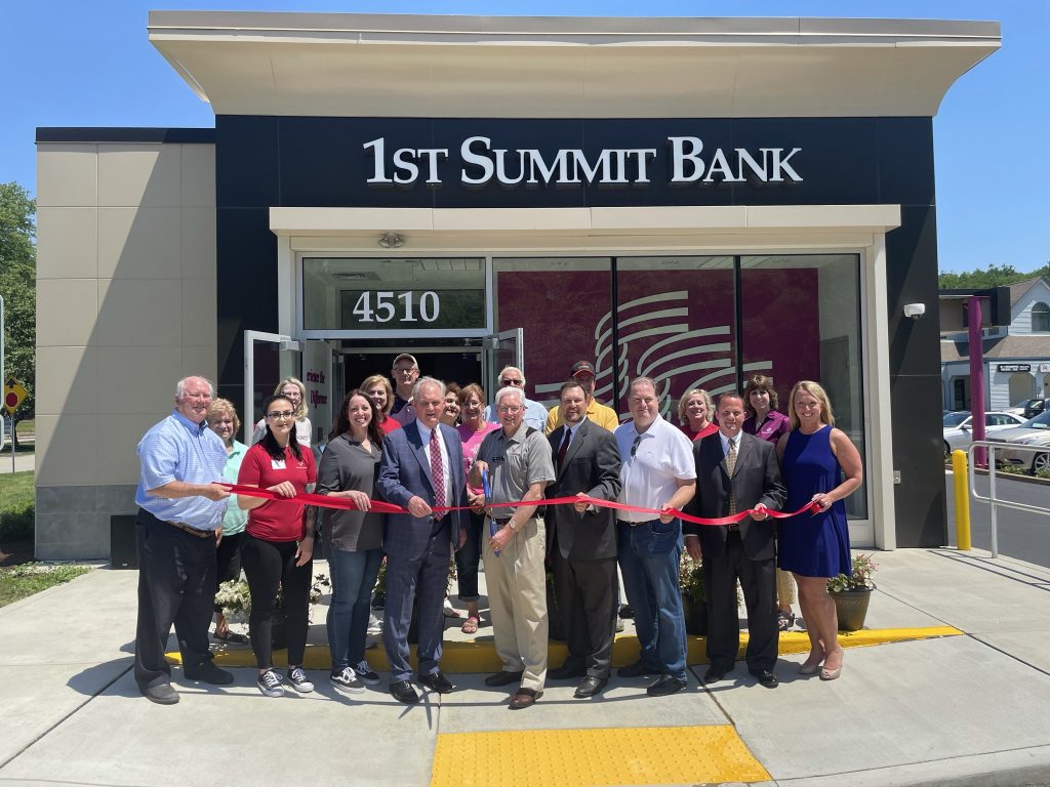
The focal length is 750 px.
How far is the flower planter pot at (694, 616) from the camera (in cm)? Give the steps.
Opposite edges: (694, 597), (697, 637)
Physical size ~ 29.7 cm
Apparent size = sqrt((697 - 694)**2 + (637 - 597)**2) = 40 px
Distance = focal length * physical size / apparent size = 750 * 29.7 / 40 = 556.9 cm
